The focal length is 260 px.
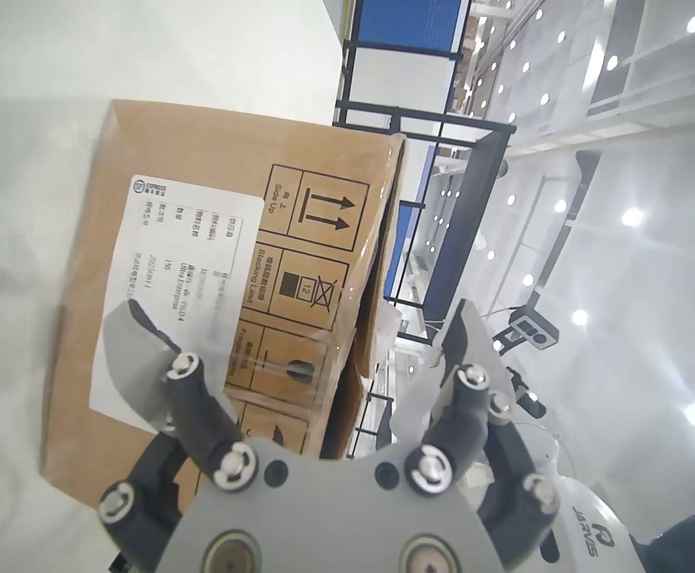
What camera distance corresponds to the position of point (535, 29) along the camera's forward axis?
3926 millimetres

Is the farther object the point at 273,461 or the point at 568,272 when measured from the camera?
the point at 568,272

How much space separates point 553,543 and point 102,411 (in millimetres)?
560

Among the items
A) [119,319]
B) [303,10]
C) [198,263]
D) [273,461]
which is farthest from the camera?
[303,10]

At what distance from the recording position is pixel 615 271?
3.27 metres

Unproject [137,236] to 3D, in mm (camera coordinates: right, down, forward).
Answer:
(-105, -29, 136)

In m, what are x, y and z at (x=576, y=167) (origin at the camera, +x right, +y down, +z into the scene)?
(3.972, -2.006, 3.949)

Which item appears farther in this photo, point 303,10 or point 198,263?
point 303,10

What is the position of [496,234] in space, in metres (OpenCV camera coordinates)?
(3.597, -1.242, 5.603)

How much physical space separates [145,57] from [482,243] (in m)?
6.76

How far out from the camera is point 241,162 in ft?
0.44

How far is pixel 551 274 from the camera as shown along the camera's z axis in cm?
424.9

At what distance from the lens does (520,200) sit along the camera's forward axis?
5.03m

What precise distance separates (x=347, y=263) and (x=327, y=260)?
1.0 centimetres

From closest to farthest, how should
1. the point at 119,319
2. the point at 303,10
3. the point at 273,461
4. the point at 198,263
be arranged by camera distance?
1. the point at 273,461
2. the point at 119,319
3. the point at 198,263
4. the point at 303,10

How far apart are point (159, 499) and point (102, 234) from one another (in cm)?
13.6

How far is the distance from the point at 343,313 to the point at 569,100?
18.700 feet

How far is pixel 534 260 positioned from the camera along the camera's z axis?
4.54 meters

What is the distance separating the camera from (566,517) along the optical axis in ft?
1.12

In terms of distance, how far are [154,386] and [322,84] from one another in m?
0.57

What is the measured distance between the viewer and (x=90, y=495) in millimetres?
142

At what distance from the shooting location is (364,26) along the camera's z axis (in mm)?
2312

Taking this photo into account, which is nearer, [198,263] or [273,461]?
[273,461]
